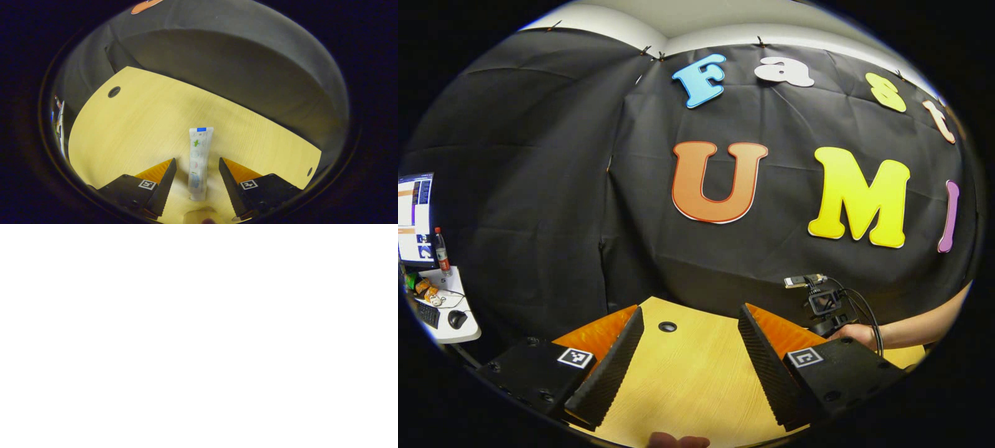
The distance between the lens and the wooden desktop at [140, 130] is 223 mm.
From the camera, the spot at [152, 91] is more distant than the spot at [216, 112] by 53 mm.
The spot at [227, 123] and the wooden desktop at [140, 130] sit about 219 mm from each other.
